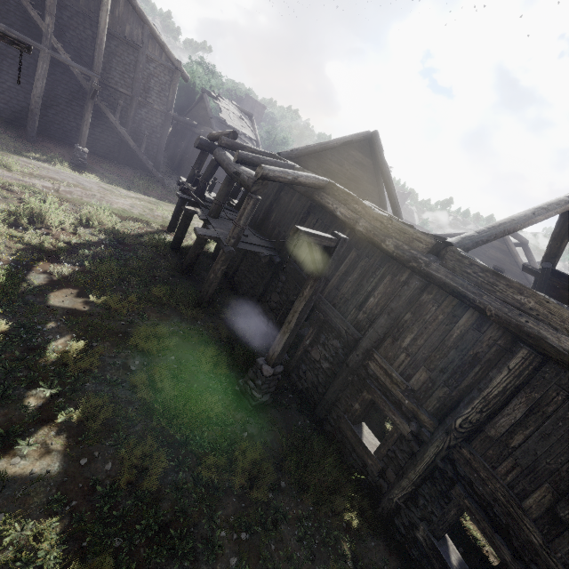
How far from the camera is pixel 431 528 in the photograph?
212 inches

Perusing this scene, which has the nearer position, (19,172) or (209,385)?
(209,385)

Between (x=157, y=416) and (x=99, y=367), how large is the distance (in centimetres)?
197

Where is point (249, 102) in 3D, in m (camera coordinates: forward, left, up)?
(44.81, 5.53, 28.64)

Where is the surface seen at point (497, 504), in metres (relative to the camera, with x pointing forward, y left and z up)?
(4.75, -3.55, -3.67)

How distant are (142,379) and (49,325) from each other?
2.67 meters

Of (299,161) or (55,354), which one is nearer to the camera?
(55,354)

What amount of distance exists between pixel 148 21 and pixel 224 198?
57.8 ft

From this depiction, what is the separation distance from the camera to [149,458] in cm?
513

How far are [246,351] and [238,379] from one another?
4.24 ft

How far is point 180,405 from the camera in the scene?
19.0 feet

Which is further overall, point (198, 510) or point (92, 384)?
point (92, 384)

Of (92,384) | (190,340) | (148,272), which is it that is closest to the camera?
(92,384)

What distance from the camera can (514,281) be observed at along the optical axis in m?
5.16

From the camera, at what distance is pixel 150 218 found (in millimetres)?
15141

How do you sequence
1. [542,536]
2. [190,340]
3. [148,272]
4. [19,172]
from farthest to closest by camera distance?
[19,172]
[148,272]
[190,340]
[542,536]

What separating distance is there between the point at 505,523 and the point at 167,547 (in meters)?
5.36

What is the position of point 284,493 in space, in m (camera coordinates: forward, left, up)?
(5.71, -0.01, -4.20)

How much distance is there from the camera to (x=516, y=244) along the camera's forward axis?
2262cm

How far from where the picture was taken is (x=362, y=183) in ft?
53.3

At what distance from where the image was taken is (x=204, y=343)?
8.64m

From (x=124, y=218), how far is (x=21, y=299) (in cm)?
820

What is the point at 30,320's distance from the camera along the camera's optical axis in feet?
21.5
